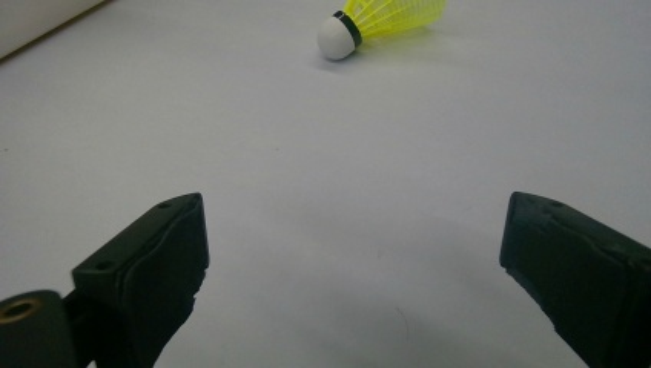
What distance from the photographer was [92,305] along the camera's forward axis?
0.197 feet

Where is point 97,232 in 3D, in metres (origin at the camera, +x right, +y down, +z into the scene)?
(-0.113, 0.024, 0.164)

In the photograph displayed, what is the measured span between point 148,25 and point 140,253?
0.304m

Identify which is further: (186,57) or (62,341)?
(186,57)

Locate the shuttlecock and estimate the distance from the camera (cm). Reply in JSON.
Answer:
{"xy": [338, 37], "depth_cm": 21.5}

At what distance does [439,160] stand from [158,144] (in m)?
0.160

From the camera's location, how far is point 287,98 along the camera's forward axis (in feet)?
0.693

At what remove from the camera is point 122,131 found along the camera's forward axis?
21.0cm

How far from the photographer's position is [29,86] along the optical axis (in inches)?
10.02

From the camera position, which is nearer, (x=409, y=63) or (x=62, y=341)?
(x=62, y=341)

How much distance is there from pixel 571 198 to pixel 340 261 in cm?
10.7

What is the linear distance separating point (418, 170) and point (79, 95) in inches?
9.60

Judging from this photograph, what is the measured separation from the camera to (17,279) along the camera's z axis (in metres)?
0.153

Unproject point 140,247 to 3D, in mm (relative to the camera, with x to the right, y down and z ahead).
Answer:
(-37, 13, 66)

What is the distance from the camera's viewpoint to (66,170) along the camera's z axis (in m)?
0.193

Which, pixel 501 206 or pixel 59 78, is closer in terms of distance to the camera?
pixel 501 206

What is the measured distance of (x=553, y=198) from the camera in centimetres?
14.8

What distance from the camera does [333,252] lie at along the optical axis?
0.472 feet
